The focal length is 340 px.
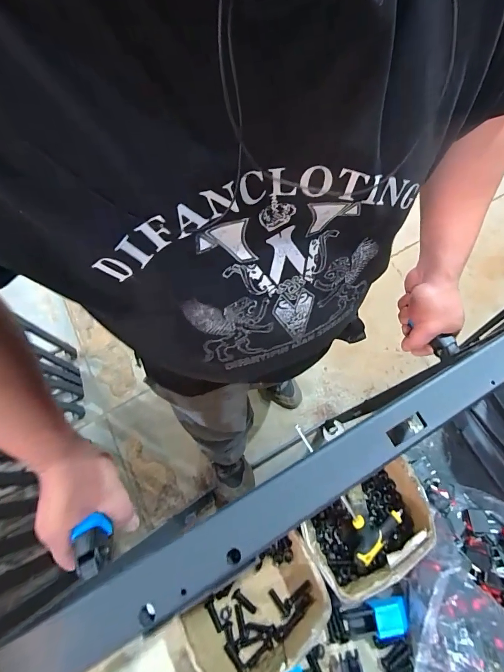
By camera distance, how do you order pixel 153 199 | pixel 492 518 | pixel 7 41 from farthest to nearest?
pixel 492 518
pixel 153 199
pixel 7 41

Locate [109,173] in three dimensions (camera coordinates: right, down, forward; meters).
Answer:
(-0.074, -0.088, 0.179)

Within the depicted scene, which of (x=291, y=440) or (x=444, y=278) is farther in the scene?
(x=291, y=440)

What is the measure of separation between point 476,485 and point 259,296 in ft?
1.534

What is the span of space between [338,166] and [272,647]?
0.542 m

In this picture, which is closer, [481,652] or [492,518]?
[481,652]

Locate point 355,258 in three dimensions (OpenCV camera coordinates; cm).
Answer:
(9.6, -7.4, 29.9)

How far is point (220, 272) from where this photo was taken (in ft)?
0.824

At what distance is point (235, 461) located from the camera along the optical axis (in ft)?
3.824

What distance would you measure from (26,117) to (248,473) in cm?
116.3

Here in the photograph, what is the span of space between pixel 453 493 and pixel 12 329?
1.991 feet

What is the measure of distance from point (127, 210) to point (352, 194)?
0.145 meters

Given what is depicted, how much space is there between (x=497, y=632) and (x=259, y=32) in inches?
23.58

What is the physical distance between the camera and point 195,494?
1278mm

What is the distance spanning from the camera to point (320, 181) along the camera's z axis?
213 millimetres

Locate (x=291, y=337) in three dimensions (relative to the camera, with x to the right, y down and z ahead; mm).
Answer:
(40, -2, 326)

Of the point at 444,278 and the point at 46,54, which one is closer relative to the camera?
the point at 46,54

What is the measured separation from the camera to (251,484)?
1174 millimetres

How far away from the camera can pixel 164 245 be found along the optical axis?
0.220 m

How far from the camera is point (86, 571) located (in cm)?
38.1

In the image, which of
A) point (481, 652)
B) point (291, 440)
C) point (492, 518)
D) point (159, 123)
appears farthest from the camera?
point (291, 440)

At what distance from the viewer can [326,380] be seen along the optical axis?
1380 millimetres

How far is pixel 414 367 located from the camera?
137.7 cm
